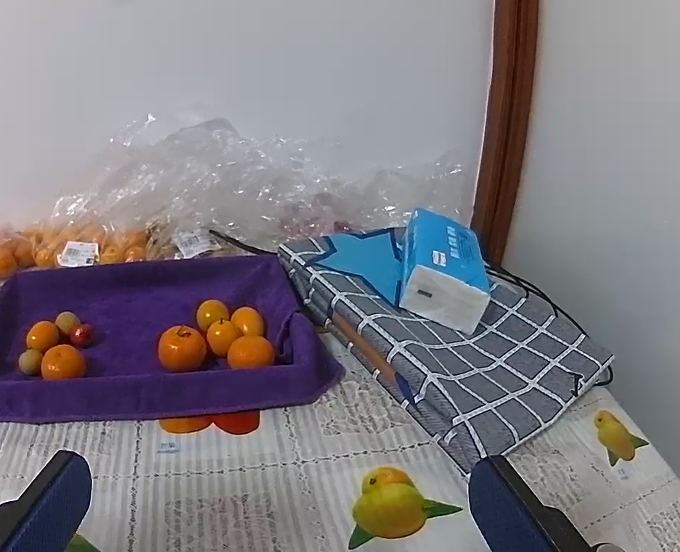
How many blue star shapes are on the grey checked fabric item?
There is one blue star shape.
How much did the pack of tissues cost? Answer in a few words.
Can't tell from the photo.
Please estimate how far pixel [165, 493] lies from the plastic bags seen at [215, 170]. Give it in mm. Reply in plain English.
Approximately 444 mm.
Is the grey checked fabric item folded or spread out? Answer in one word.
Folded
i need the depth for the plastic bags seen at [215, 170]
Give it in mm. Reply in plain English.
590 mm.
